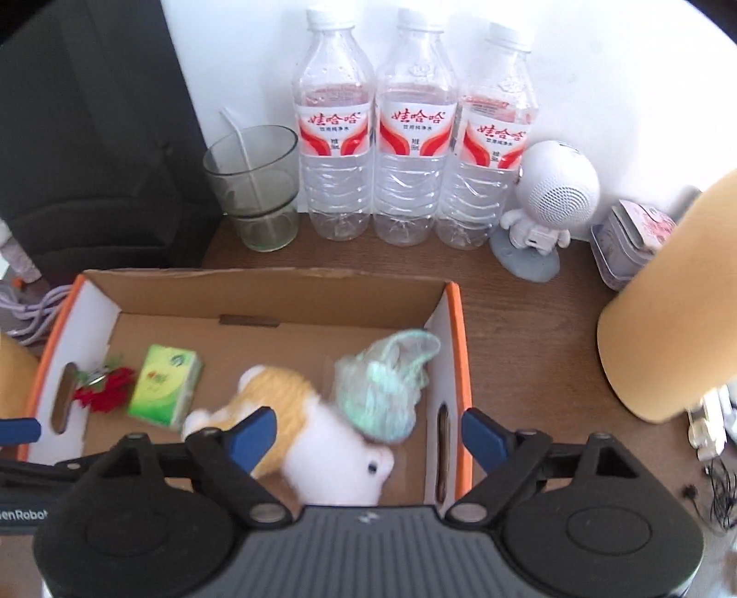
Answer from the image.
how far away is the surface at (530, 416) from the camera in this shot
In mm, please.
255 mm
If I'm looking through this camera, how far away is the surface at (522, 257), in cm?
32.5 cm
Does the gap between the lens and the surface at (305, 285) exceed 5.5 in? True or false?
true
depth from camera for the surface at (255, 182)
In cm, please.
25.0 cm
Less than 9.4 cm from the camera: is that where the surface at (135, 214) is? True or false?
false
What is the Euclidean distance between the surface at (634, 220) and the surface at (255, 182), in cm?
37.6 cm
